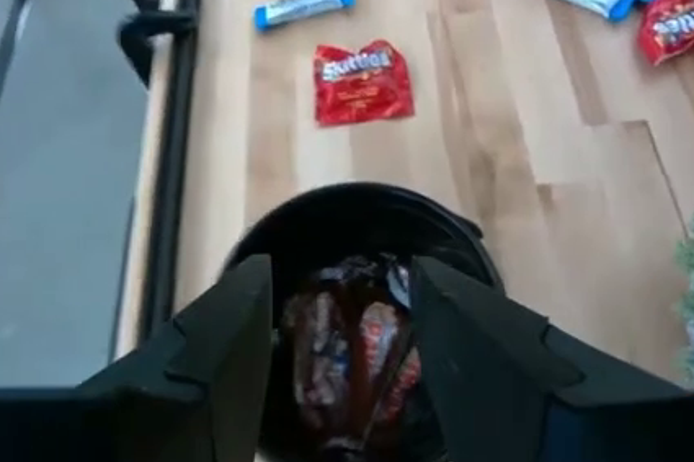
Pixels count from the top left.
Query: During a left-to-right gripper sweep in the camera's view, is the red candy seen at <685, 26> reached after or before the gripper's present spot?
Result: after
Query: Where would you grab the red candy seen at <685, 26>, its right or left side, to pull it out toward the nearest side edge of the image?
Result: right
